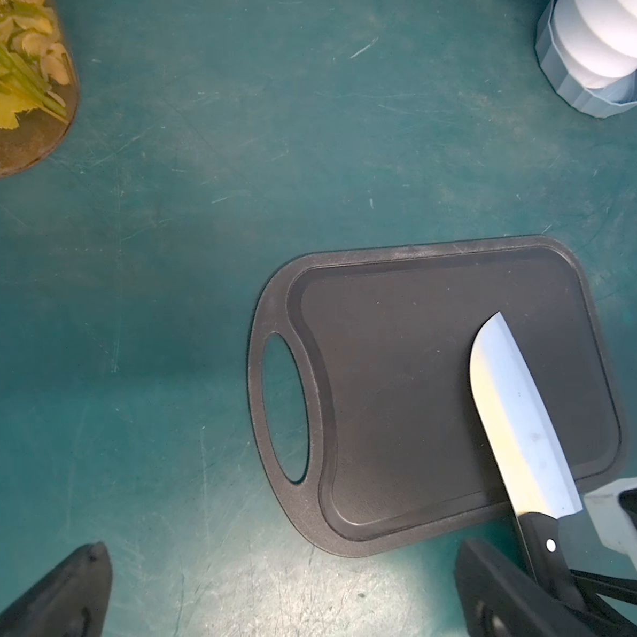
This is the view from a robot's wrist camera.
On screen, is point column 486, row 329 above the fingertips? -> Yep.
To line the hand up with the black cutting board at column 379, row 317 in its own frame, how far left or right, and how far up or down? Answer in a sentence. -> Go 2.8 in to the right and 1.0 in down.
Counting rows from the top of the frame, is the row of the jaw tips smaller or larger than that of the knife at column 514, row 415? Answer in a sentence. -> The row number is larger for the jaw tips.
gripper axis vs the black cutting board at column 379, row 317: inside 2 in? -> nope
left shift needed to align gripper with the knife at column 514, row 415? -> nope
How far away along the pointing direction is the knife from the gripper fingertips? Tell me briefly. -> Estimated 5.8 in.
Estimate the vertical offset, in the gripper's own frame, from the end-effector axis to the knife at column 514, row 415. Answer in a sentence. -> The TCP, moving up or down in the end effector's frame to center on the knife at column 514, row 415, needs to go 3.2 in down.
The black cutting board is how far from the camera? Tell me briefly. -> Approximately 10.7 in.
